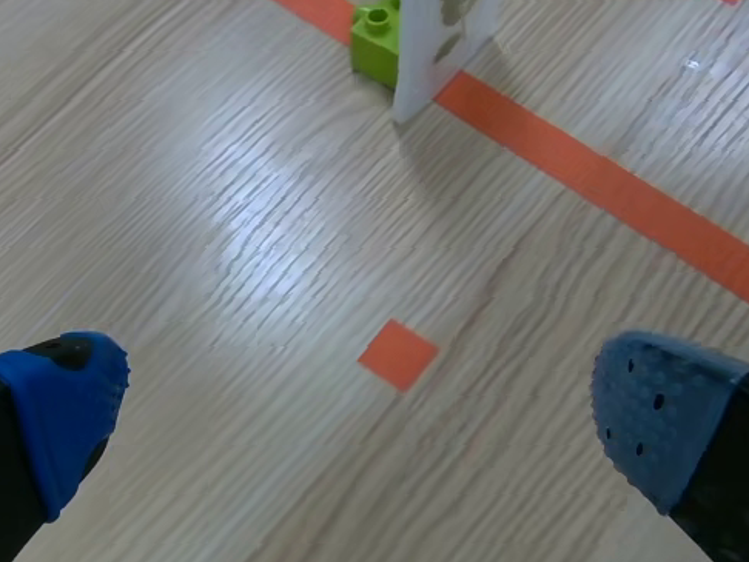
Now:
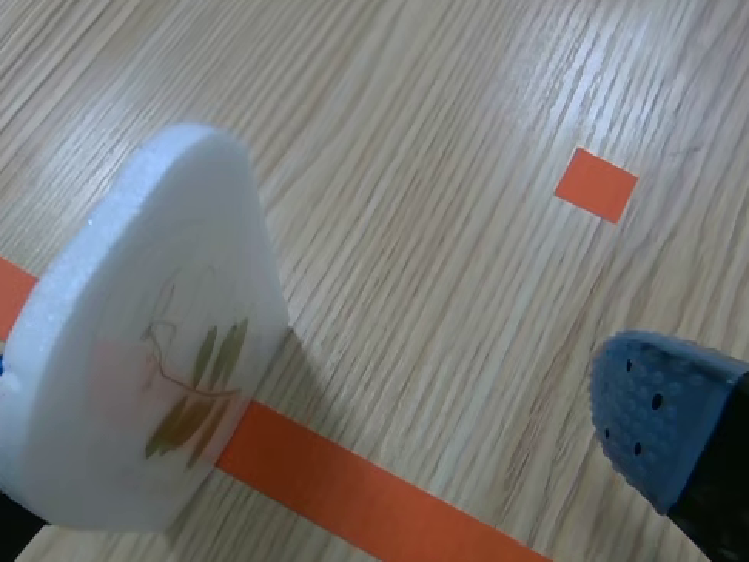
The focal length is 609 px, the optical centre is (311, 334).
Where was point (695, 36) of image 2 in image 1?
out of view
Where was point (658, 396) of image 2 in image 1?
on the gripper
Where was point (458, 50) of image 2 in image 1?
out of view
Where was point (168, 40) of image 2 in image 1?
out of view
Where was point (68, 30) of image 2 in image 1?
out of view
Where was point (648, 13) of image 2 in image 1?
out of view
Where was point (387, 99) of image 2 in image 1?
out of view
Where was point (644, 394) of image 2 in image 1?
on the gripper
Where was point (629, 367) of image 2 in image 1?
on the gripper
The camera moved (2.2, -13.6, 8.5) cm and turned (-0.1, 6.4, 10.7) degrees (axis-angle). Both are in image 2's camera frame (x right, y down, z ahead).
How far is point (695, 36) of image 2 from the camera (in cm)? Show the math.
In image 1: out of view, so can't triangulate
Depth ≈ 19.6 cm
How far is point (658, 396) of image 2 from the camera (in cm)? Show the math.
In image 1: it moves with the camera, so can't triangulate
Depth ≈ 9.2 cm
